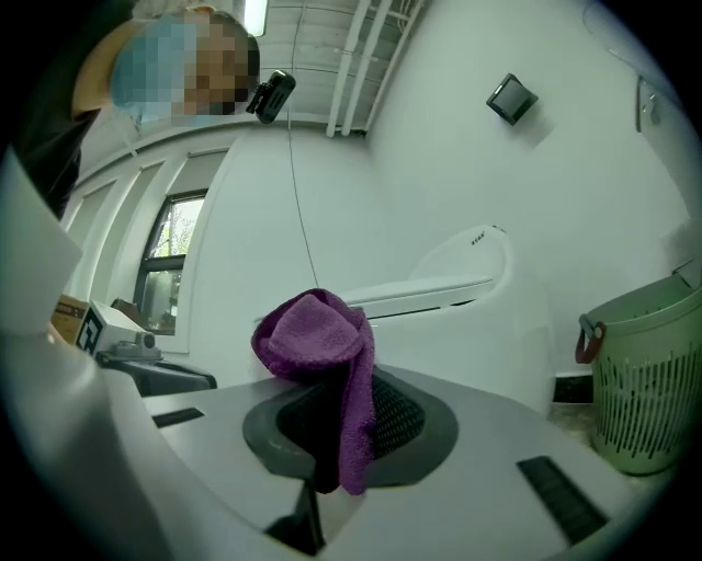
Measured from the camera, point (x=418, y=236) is 1.055 meters away.
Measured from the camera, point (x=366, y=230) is 1.256 meters away.
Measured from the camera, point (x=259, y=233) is 1.028 meters away.
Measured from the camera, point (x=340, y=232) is 1.188 meters away.
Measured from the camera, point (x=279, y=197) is 1.172 meters away.
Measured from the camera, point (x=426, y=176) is 0.922 meters away.
